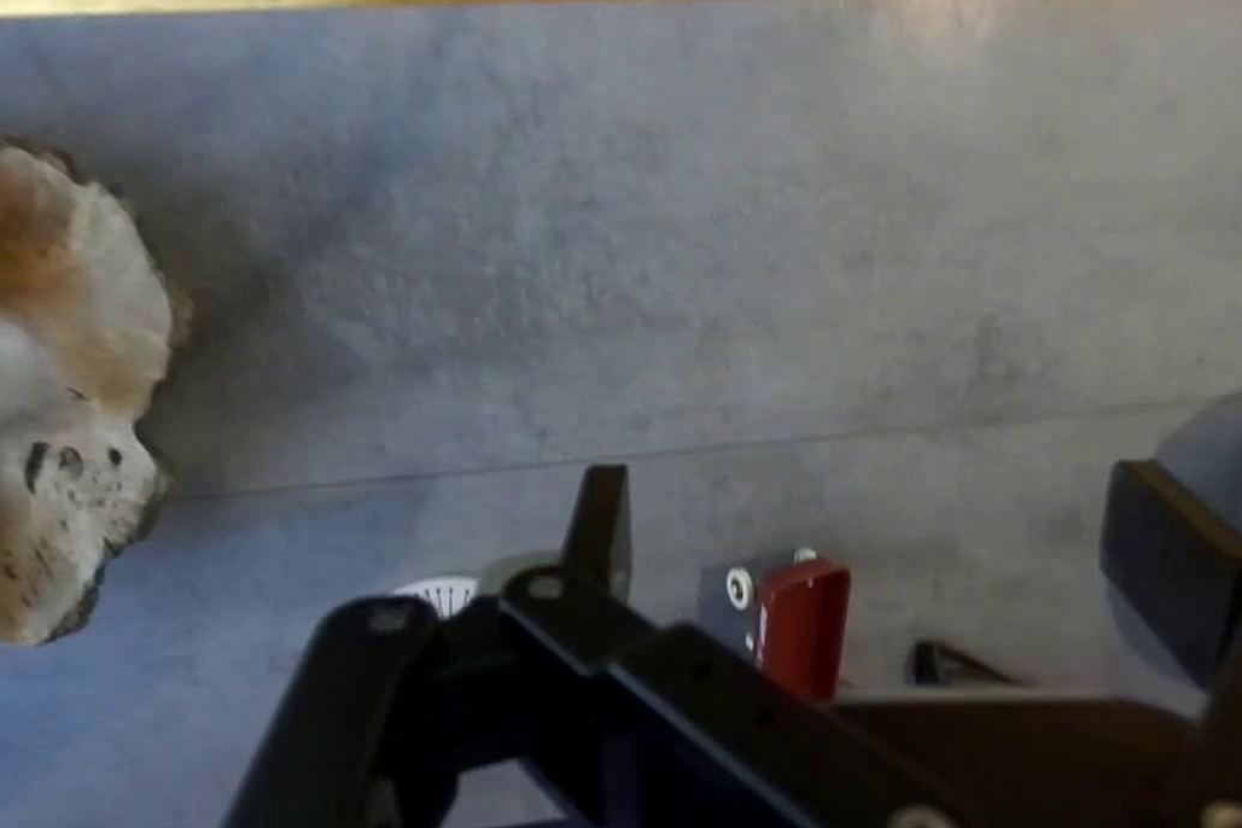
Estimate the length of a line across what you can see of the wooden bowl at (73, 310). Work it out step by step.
Physical size ≈ 21.1 cm
Edges: (56, 155), (56, 637)
Size in the image = 637 − 155 = 482 px
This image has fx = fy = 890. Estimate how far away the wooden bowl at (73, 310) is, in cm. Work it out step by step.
Distance from the camera = focal length × physical size / size in the image = 890 × 21.1 / 482 = 39.0 cm
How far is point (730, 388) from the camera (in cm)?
46.5
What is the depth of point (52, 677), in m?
0.461
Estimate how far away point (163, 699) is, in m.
0.472
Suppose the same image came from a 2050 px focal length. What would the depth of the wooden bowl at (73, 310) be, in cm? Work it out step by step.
Distance from the camera = focal length × physical size / size in the image = 2050 × 21.1 / 482 = 89.7 cm
